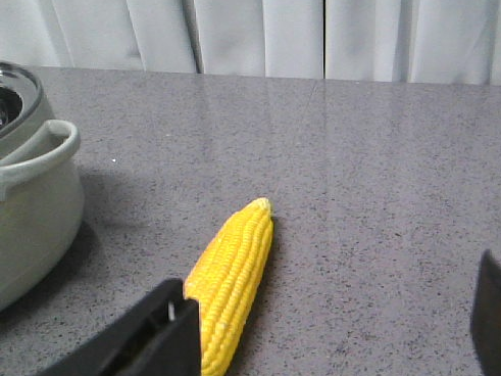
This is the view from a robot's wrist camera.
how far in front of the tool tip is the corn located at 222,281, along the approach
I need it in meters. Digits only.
0.196
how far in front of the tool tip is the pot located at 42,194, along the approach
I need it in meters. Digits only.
0.237
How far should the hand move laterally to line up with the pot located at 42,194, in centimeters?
20.7 to the left
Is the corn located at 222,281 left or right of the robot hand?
left
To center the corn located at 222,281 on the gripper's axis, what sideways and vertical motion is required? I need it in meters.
0.073 to the left / 0.118 down
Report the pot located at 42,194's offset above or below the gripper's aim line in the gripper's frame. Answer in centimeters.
7.2 down
